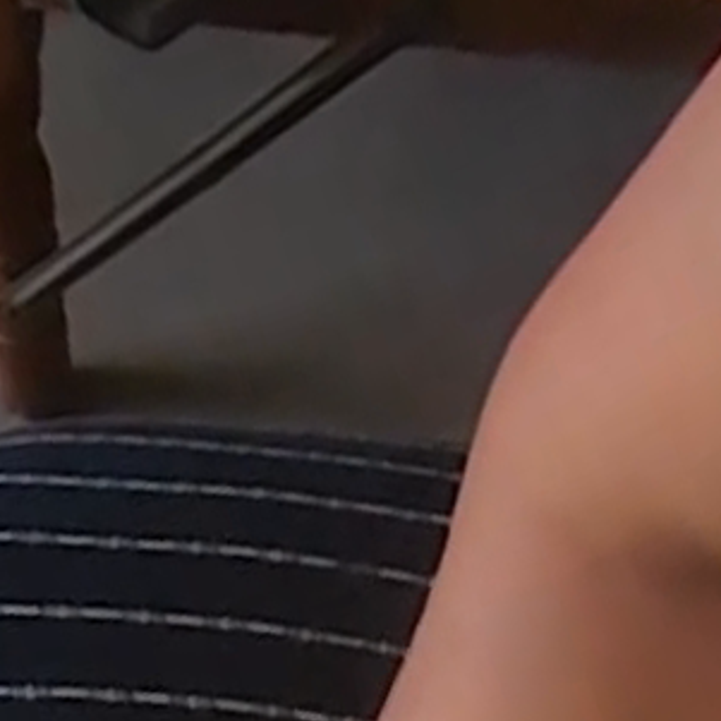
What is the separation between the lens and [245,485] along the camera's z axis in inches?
14.61

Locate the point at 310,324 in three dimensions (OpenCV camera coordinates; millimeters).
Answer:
(-28, -20, 966)

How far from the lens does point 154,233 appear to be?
82.5 cm

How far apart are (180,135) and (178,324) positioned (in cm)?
17.8

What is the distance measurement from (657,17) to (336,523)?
44.1 cm

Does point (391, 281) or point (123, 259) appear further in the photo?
point (391, 281)

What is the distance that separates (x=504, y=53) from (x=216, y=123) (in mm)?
132

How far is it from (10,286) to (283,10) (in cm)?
24.9

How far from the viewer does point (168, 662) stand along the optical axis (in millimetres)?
345

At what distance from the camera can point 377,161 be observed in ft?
2.74

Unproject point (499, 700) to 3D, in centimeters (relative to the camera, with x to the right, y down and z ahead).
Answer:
(2.4, 5.9, 29.1)

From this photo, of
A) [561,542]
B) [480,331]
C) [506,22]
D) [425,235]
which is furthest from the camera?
[480,331]

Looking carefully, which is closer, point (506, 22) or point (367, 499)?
point (367, 499)

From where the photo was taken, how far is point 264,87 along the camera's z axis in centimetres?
74.9

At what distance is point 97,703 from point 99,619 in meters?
0.02

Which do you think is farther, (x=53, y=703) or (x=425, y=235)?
(x=425, y=235)

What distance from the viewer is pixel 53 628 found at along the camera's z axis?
34.5 centimetres

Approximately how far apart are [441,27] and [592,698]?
46.2 centimetres

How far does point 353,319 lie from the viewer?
0.98m

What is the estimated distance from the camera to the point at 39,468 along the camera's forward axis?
372mm

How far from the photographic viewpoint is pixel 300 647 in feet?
1.15

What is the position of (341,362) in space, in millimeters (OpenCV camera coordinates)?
(-11, 2, 1006)

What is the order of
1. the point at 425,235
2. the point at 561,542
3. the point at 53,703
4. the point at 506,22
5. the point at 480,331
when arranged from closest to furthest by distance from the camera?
the point at 561,542, the point at 53,703, the point at 506,22, the point at 425,235, the point at 480,331
